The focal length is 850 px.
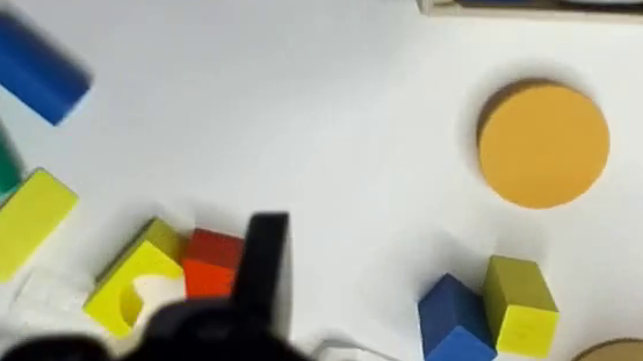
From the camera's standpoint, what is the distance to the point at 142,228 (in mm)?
508

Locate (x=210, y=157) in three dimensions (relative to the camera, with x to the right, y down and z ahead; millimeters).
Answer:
(-63, -14, 493)

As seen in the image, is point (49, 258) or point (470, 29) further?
point (49, 258)

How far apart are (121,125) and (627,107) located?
0.943 ft

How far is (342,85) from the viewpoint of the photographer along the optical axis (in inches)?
18.71

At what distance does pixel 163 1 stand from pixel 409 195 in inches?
6.95

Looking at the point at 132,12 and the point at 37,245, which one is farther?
the point at 37,245

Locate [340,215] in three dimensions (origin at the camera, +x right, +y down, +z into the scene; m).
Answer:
(0.012, 0.020, 0.503)

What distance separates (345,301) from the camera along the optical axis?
523 mm

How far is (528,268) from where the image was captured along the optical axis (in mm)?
499

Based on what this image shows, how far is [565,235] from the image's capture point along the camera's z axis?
19.85 inches

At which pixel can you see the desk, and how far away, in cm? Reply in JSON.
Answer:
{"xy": [304, 110], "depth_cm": 48.1}

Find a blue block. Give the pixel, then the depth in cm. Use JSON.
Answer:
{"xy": [459, 332], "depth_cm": 45.7}

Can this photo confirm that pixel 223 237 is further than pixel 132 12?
Yes

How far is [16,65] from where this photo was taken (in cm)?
43.9

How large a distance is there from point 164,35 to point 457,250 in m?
0.211

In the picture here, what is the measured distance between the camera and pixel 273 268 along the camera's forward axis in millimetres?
134

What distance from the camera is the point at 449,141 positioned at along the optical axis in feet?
1.591

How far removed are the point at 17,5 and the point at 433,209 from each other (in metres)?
0.255
